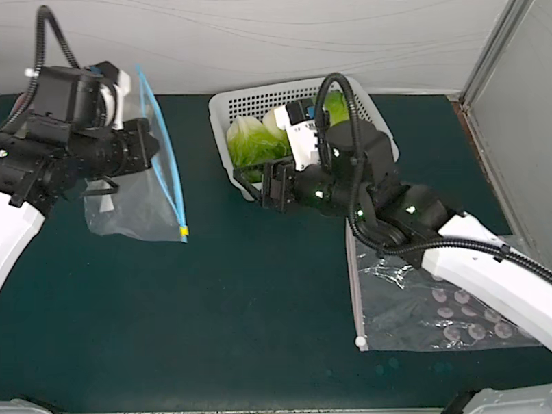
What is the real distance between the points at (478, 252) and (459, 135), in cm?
77.1
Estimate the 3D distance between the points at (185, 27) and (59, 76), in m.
0.642
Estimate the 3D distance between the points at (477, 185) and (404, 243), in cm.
66.8
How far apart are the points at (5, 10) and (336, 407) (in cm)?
99.5
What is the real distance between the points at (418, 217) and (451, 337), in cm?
44.1
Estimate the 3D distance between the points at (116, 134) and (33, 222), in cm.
18.2
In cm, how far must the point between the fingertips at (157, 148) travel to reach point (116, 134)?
10.8
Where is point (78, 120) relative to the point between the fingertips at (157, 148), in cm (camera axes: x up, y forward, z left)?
3.0, -18.6, 6.4
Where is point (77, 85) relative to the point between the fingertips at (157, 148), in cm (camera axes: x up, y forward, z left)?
6.7, -19.5, 6.2
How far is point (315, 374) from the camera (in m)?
0.836
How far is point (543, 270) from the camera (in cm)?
47.2
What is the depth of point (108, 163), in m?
0.596
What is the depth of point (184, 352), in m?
0.869
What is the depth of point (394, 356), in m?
0.849
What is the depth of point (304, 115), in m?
0.651
